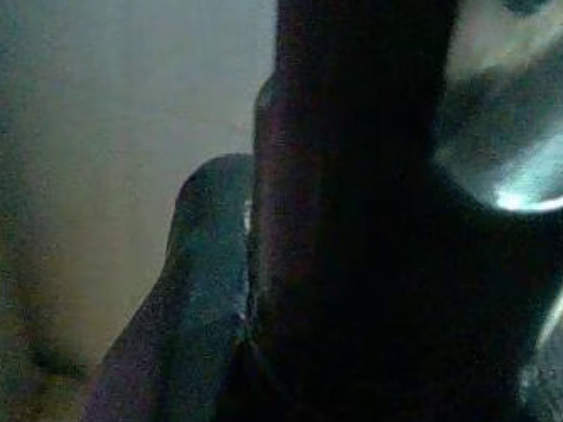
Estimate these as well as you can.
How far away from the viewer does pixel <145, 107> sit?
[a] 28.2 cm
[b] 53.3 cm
b
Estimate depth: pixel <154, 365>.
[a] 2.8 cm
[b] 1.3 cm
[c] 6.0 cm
c
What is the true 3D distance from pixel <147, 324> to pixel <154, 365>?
0.5 cm
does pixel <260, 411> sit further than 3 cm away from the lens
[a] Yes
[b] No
a
